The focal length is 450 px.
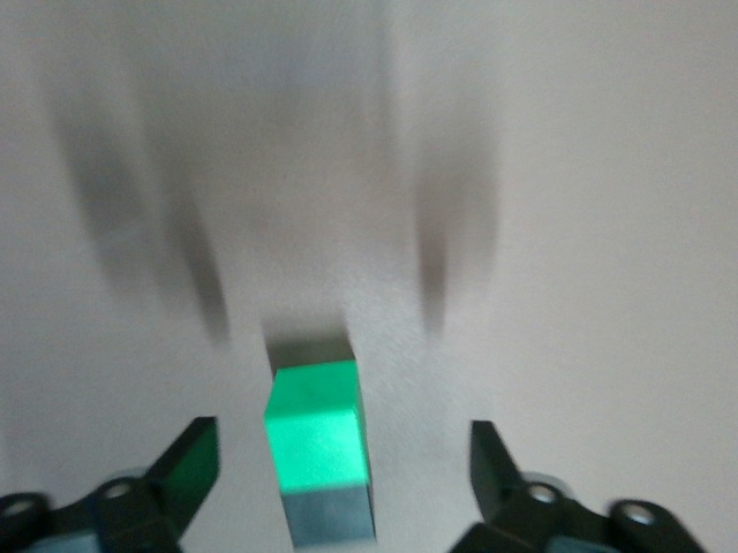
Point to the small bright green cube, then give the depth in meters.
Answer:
(315, 438), 0.163 meters

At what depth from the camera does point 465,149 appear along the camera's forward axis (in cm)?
16.8

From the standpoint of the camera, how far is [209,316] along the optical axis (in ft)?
0.628

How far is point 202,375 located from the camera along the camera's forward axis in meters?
0.202

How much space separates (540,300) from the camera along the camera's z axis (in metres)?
0.191

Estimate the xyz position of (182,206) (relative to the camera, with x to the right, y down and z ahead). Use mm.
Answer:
(-74, -29, 174)

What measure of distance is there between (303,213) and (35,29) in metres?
0.108

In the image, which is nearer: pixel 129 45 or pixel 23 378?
pixel 129 45

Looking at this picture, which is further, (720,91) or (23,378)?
(23,378)

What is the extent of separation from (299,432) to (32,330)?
12.9cm

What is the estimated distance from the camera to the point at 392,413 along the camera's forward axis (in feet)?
0.693

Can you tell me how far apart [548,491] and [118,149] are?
179mm

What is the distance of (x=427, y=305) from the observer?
0.191 metres

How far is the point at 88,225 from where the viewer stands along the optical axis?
176 mm

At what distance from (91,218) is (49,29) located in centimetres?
6.5

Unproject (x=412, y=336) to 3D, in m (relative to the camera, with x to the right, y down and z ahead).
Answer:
(0.017, 0.024, 0.197)

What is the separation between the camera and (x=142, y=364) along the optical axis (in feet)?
0.655

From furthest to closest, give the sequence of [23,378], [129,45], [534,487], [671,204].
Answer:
[23,378]
[671,204]
[129,45]
[534,487]
